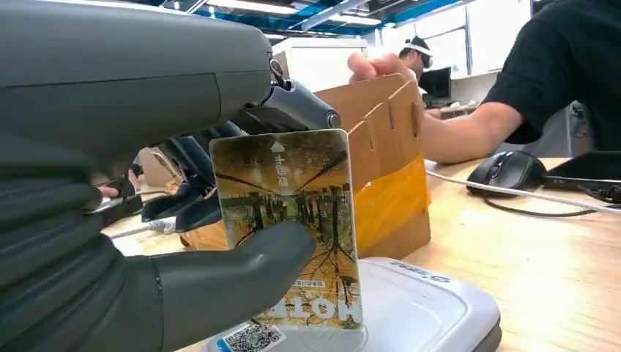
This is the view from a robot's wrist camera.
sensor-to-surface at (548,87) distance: 0.502m
